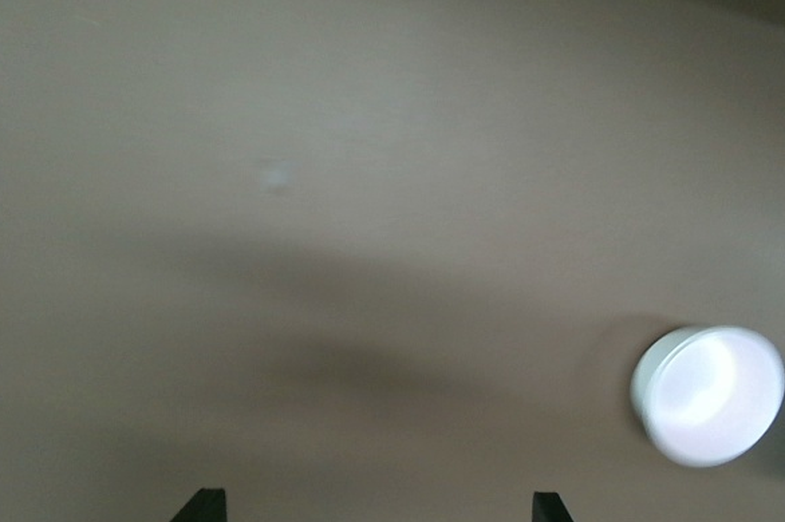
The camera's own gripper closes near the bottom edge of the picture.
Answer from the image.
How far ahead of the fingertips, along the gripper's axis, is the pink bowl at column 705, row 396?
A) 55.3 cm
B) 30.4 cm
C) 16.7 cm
B)
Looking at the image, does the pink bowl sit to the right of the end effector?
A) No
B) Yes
B)
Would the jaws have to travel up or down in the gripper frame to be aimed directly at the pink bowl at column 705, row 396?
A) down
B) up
A)
